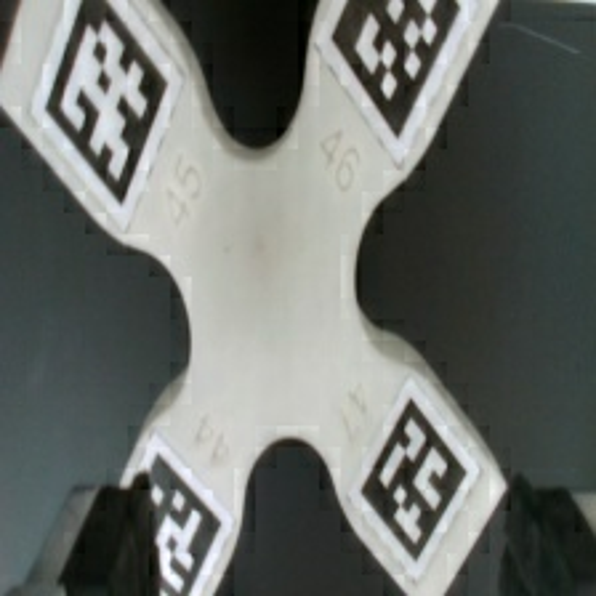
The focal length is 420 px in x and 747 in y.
The spot at (474, 163) is further than the spot at (291, 389) by how much? Tell me briefly. Answer: Roughly 0.030m farther from the camera.
